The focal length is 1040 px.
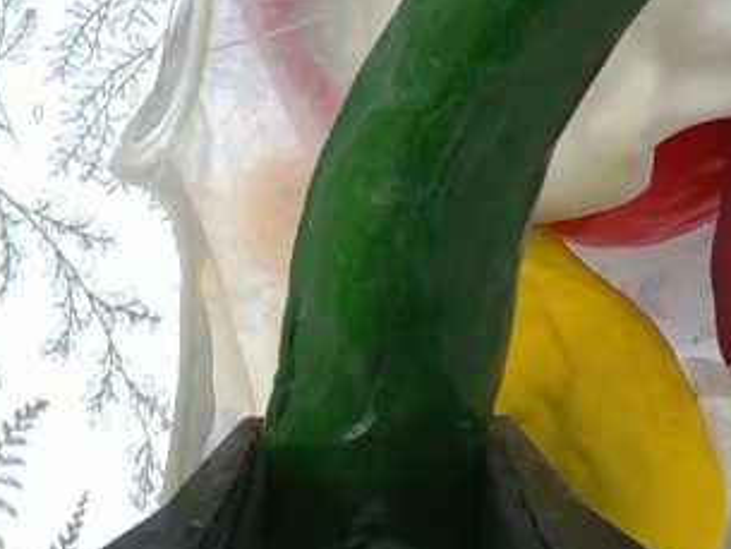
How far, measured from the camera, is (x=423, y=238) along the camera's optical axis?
0.11 m

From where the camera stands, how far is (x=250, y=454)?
0.12 m

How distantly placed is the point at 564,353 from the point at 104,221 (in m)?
0.18

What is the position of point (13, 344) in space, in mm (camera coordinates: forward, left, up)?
(300, 101, -20)

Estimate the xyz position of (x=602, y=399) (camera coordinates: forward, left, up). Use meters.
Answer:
(0.158, -0.036, -0.019)

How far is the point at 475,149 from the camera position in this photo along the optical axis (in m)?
0.11

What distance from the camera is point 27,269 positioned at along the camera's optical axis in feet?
0.99

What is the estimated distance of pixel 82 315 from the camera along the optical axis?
0.985 ft

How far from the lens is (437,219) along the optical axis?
0.11m

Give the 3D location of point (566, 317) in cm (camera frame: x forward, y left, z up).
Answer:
(15.9, -3.1, -0.7)

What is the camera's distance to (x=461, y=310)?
0.374 feet

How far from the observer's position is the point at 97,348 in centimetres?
29.9

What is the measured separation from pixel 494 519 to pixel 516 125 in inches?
1.55

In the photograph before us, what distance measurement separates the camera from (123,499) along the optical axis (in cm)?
29.4
